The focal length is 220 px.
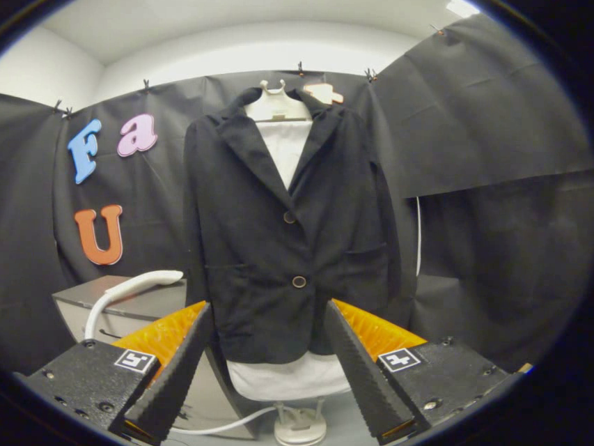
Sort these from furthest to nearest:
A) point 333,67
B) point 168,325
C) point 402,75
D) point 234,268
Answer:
point 333,67 → point 402,75 → point 234,268 → point 168,325

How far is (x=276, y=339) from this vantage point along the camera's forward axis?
0.341 meters

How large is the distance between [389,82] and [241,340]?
116.6 centimetres

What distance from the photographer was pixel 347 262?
0.380 m

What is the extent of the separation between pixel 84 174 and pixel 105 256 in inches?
18.35

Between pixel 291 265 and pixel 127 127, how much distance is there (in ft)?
3.386

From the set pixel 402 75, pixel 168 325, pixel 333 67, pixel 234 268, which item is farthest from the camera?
pixel 333 67

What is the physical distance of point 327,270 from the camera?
0.374 m

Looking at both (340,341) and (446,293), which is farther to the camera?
(446,293)

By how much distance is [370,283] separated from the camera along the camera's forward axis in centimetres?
38.2

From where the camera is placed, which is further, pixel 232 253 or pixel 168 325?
pixel 232 253

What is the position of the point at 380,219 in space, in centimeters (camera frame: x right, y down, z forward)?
(16.1, -0.6, 41.0)

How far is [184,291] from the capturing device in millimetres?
516

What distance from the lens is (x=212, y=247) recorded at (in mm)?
361

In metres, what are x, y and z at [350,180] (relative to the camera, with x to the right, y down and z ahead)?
(0.100, -0.089, 0.400)

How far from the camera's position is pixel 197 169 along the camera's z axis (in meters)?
0.380

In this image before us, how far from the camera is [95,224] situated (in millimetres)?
695

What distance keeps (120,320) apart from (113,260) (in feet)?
1.834

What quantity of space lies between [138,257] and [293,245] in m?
0.762

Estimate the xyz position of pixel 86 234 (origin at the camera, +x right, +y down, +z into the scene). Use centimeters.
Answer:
(-95.5, 7.6, 67.8)

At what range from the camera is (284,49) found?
0.847 metres

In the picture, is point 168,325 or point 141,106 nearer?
point 168,325

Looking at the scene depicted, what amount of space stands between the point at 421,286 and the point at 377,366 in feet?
3.366
